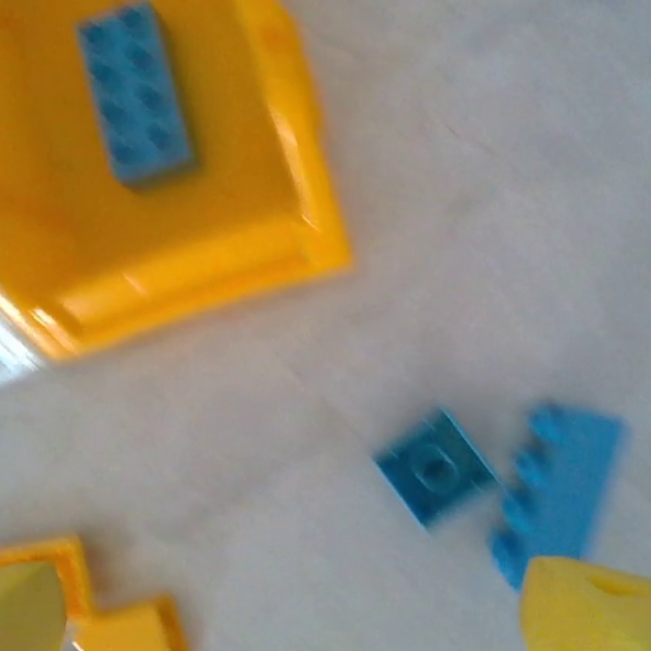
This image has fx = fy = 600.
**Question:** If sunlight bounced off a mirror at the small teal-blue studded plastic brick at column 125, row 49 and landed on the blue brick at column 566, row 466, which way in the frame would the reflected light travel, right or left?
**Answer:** right

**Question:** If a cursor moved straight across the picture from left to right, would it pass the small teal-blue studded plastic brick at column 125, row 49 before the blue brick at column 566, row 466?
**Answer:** yes

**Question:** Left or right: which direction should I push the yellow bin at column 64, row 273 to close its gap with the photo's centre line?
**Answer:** right

